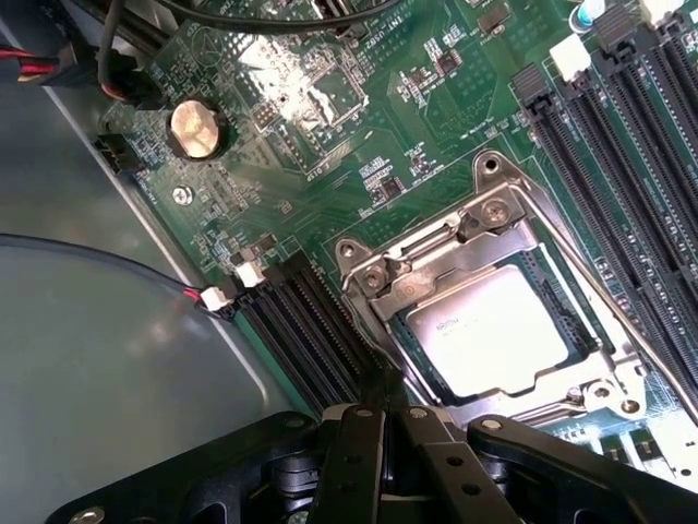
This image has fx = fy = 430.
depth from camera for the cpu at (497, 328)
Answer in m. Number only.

0.143

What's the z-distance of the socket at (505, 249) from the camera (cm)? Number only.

13.3

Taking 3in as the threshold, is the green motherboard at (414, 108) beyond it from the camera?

Yep.

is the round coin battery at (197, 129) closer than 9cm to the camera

Nope.

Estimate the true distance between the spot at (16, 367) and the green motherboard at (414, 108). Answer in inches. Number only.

5.4

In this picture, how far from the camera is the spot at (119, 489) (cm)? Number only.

7.8

